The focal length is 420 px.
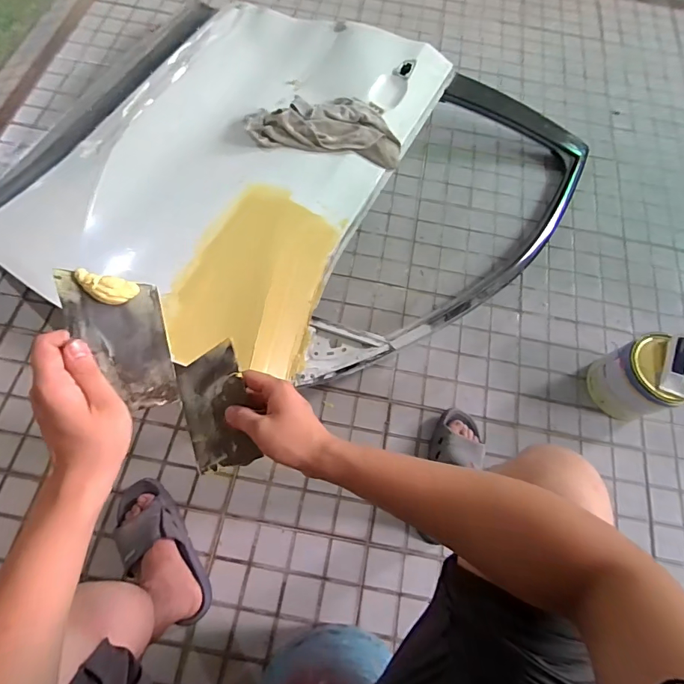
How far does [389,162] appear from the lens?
3.457 ft

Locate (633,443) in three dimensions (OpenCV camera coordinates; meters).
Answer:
(0.751, 0.261, 1.068)

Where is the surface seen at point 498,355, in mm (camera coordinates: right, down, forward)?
(407, 34, 1086)

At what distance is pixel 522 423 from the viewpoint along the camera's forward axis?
40.75 inches

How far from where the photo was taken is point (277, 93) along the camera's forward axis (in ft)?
3.769

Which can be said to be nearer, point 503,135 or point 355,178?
point 355,178

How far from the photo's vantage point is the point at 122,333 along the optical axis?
385mm

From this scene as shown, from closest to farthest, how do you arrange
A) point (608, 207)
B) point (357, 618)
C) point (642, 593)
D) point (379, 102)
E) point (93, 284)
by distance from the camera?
point (642, 593)
point (93, 284)
point (357, 618)
point (379, 102)
point (608, 207)

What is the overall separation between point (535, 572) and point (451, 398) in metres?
0.681

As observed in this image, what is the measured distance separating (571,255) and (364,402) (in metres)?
0.778

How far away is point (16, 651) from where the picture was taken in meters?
0.320

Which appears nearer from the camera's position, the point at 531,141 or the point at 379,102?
the point at 379,102

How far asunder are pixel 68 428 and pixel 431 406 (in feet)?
2.596

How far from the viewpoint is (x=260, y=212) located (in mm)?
924

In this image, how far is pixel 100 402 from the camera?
361mm

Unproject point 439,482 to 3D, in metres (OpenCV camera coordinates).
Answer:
(0.090, 0.129, 0.388)

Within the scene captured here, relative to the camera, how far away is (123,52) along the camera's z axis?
4.421 ft

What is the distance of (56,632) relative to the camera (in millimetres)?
342

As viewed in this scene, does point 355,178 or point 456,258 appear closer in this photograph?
point 355,178

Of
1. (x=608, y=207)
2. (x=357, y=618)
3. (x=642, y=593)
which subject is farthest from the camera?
(x=608, y=207)

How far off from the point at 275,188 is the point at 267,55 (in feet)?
1.881

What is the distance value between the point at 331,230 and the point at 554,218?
0.745 meters

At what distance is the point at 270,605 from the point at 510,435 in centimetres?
64.7
